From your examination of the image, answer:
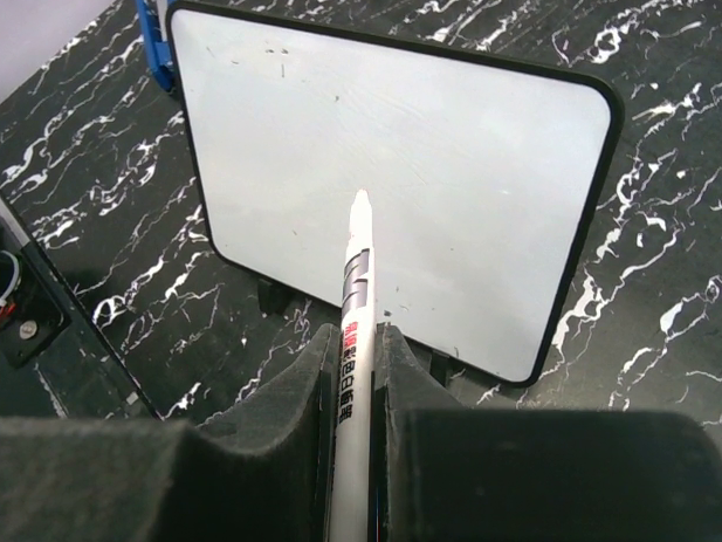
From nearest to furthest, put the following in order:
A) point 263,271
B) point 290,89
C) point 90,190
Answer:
point 290,89, point 263,271, point 90,190

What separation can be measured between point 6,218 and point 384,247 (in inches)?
19.39

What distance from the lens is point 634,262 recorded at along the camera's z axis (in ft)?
1.244

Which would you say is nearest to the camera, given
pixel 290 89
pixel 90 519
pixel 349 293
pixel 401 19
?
pixel 90 519

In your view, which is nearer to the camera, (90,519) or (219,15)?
(90,519)

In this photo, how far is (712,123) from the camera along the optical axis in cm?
40.2

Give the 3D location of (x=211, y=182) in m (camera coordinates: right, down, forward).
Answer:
(-0.118, -0.070, 0.408)

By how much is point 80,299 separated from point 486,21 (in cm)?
49.3

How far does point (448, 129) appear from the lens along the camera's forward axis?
27.0 centimetres

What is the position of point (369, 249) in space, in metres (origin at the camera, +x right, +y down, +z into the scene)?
(0.003, -0.007, 0.165)

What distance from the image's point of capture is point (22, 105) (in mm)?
660

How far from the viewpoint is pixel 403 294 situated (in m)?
0.350

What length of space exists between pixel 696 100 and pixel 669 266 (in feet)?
0.508

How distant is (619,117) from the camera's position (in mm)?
224

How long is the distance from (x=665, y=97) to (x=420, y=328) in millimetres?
296

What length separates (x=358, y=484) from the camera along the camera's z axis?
0.105 m

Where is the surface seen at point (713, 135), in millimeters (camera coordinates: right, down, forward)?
(288, -111, 398)

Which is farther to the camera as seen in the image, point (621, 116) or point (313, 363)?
point (621, 116)

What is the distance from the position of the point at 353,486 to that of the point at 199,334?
0.388 meters

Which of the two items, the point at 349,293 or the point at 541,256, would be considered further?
the point at 541,256

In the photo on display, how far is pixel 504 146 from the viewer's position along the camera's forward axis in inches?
10.09

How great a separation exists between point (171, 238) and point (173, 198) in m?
0.046

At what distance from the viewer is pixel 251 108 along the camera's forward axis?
345 millimetres
